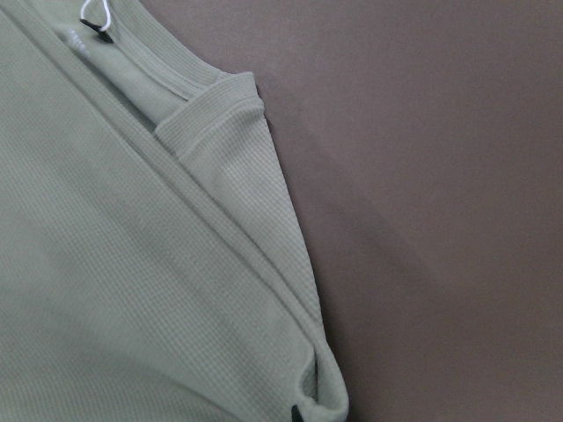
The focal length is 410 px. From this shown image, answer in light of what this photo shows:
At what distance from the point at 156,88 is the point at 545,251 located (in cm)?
21.4

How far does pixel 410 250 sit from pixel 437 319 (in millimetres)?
34

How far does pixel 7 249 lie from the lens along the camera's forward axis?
0.218 meters

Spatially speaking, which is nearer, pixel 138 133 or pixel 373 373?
pixel 373 373

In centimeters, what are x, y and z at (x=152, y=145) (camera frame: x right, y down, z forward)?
(-7.0, -3.4, 21.8)

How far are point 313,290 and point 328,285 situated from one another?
0.015m

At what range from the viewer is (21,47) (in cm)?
24.2

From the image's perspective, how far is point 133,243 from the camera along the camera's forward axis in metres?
0.206

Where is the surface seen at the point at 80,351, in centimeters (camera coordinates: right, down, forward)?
(-10.0, 7.0, 20.0)

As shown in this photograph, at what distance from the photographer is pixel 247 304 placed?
0.614 ft

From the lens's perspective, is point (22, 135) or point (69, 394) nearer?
point (69, 394)

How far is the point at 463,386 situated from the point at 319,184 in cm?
11.5

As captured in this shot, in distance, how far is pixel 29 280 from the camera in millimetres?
211

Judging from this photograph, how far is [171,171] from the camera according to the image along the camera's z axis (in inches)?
8.45

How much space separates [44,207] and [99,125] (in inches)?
2.11

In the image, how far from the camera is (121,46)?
9.19 inches

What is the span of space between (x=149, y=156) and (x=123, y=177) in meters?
0.018

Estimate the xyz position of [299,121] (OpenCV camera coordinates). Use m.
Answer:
(0.009, -0.046, 0.215)

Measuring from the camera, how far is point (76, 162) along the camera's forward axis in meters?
0.224

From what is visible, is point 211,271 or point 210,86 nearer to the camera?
point 211,271

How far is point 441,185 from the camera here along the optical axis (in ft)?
0.655
